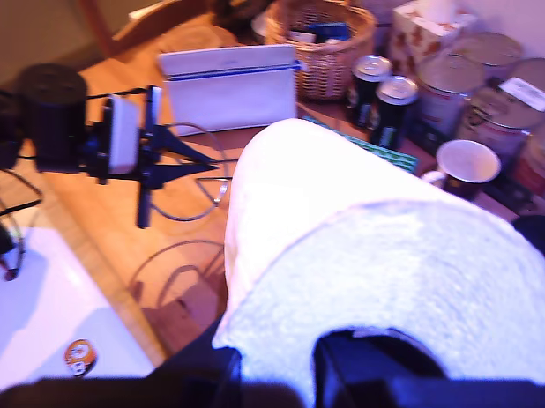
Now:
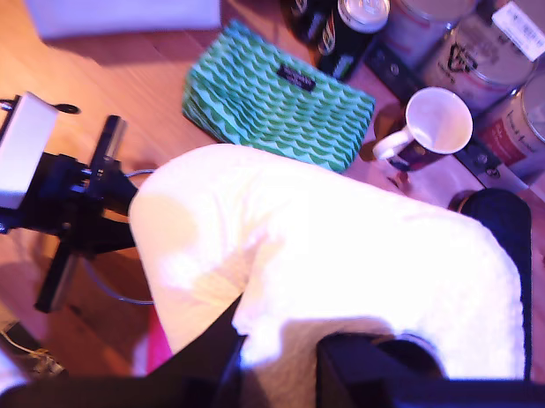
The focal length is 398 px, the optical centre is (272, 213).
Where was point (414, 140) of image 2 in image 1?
[448, 175]
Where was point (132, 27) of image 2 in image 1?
[236, 126]
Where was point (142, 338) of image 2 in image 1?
hidden
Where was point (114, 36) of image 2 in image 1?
[224, 133]
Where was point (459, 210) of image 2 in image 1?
hidden
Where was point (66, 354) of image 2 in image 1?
[171, 333]
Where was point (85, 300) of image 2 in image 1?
[189, 296]
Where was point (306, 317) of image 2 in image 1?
moved
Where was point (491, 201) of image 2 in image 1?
[530, 224]
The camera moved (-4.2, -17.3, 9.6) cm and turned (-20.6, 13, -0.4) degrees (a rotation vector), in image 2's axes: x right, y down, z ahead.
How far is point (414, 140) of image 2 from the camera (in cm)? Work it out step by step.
Match in image 1: (448, 175)
Lens distortion: small
Without the rotation = (448, 175) rotated by (20.6, -13, 0.4) degrees = (360, 28)
Parallax in y = 28 - 140 = -112 px
Pixels from centre = 28 - 213 = -185 px
Depth = (focal length * move down - pixels from centre * move ahead) / parallax = (398 * (-17.3) - (-185) * 9.6) / (-112) = (-6885.4 - (-1776)) / (-112) = -5109.4 / (-112) = 45.6 cm
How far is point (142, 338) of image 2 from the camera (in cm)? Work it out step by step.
Match in image 1: hidden, so can't triangulate
Depth by eye: about 41.8 cm
